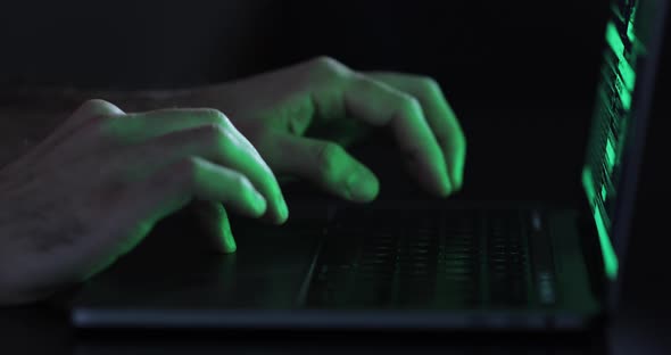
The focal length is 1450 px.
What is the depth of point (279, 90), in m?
0.84
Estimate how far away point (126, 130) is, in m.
0.65
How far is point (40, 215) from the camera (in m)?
0.64
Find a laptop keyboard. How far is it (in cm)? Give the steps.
Position in the image: (423, 261)
Endpoints: (316, 263), (528, 256)
Size in pixels = sqrt((528 - 316)^2 + (263 - 256)^2) = 212 px
Physical size: about 9.8 cm
Depth = focal length * physical size / size in pixels = 1450 * 9.8 / 212 = 67.0 cm
